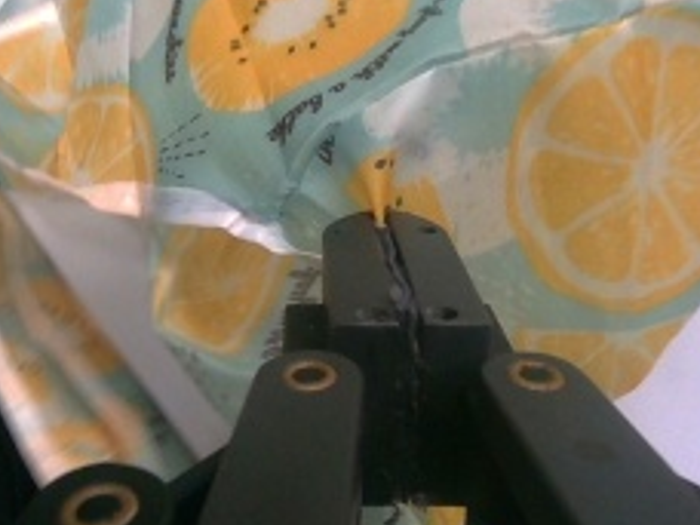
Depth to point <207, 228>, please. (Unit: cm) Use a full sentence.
Seen from the camera, point <207, 228> lies at a depth of 12.8 centimetres.
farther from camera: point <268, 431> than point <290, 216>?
no
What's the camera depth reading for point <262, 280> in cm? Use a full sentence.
The distance between the lens and point <262, 280> is 13.2 centimetres.
